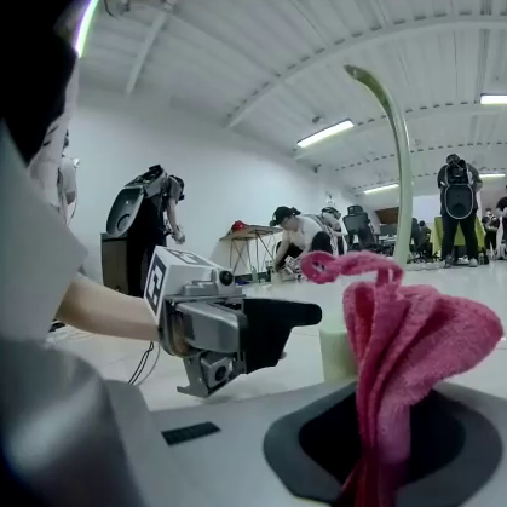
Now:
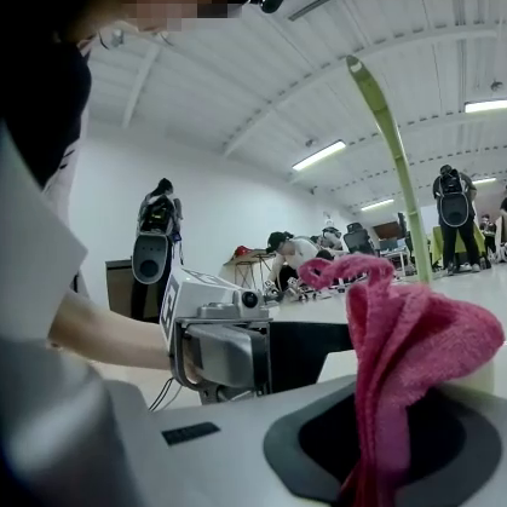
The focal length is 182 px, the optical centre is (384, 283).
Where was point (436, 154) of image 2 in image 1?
[446, 142]
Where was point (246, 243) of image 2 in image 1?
[243, 219]
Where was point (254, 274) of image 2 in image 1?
[250, 250]
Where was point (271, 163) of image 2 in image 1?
[275, 138]
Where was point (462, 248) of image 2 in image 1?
[462, 241]
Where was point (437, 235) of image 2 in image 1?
[438, 225]
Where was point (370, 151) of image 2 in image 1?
[378, 134]
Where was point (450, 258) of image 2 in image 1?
[449, 250]
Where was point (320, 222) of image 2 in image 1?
[321, 201]
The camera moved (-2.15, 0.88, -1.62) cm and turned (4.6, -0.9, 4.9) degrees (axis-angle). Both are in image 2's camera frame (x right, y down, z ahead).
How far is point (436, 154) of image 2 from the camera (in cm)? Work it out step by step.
Same point in image 1: (446, 142)
Lens distortion: too large to triangulate
Estimated depth ≈ 392.3 cm
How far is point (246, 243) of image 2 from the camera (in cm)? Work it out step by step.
Same point in image 1: (243, 219)
Lens distortion: too large to triangulate
Estimated depth ≈ 279.8 cm
